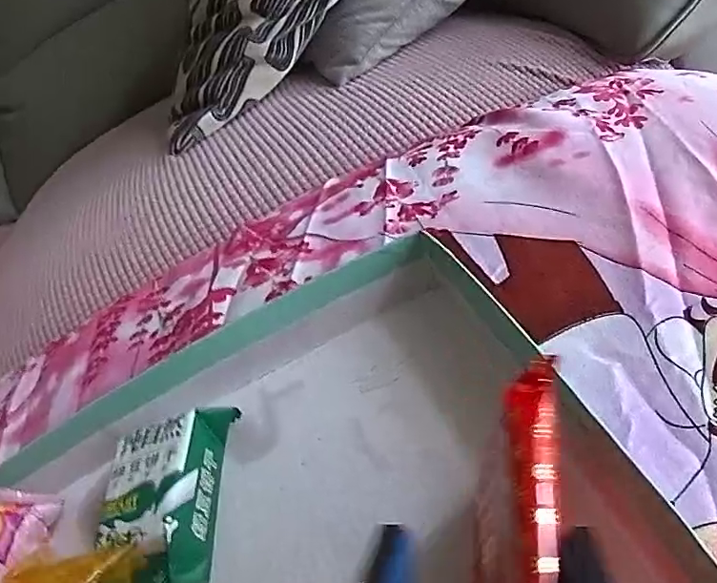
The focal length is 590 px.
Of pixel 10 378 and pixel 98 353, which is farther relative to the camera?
pixel 10 378

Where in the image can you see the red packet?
(527, 574)

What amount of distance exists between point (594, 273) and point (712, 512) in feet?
0.413

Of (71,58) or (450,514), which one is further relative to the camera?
(71,58)

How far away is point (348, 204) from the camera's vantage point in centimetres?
36.2

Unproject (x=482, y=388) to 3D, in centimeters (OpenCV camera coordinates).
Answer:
(4.5, 3.5, 20.9)

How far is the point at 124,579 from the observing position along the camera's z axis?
0.557 ft

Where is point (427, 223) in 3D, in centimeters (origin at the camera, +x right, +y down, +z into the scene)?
(3.7, -3.7, 31.9)

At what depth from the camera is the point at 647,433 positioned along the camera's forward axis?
0.173 m

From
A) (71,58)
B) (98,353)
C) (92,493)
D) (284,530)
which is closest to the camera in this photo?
(284,530)

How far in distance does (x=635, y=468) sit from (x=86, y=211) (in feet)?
1.767

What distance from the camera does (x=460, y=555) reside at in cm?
16.4

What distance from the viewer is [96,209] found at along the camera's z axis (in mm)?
520

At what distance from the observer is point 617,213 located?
26.8 centimetres

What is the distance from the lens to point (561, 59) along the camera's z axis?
0.469m

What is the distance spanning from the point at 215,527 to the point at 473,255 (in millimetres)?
173

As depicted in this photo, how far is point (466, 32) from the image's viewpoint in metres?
0.537

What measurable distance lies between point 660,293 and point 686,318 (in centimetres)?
1.8
